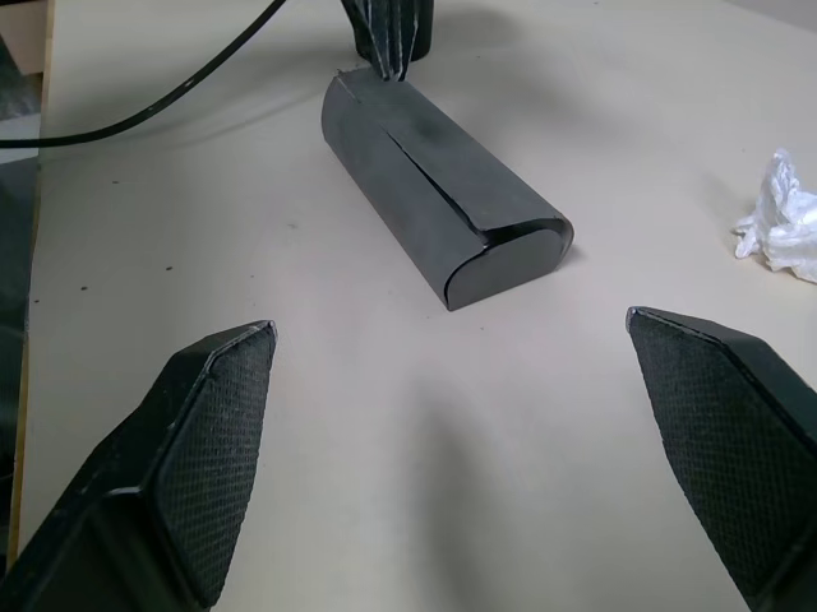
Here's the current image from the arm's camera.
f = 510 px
The real width of the case located at <434, 212> is roughly 61 mm.
